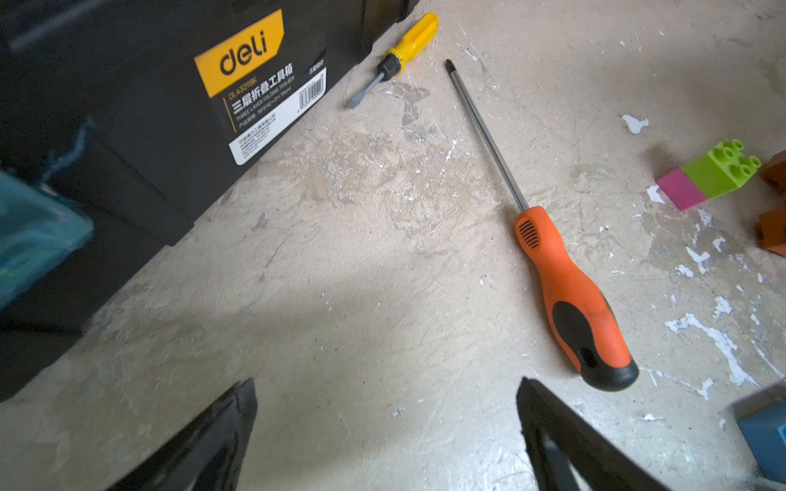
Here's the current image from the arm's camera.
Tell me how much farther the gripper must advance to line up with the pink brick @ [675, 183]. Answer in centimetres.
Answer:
Approximately 16 cm
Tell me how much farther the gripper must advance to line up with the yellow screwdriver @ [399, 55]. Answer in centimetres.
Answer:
Approximately 20 cm
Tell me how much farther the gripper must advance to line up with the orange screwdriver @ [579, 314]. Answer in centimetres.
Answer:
Approximately 6 cm
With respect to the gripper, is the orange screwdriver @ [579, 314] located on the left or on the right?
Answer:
Right
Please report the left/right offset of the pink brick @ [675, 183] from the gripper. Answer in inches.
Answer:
Right 9 in
